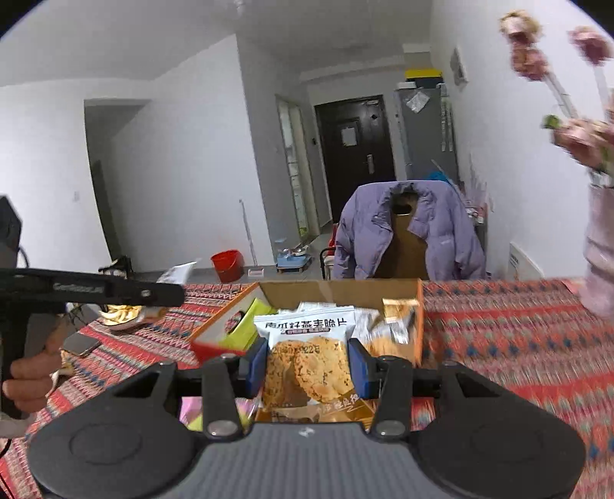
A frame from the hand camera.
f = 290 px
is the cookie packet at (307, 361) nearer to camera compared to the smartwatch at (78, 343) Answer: Yes
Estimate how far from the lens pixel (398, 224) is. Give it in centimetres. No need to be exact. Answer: 115
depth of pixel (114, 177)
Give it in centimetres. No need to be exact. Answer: 332
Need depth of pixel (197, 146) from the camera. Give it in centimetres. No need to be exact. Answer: 276
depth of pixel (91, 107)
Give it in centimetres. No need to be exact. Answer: 225
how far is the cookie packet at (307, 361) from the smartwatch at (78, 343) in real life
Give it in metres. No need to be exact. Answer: 0.75
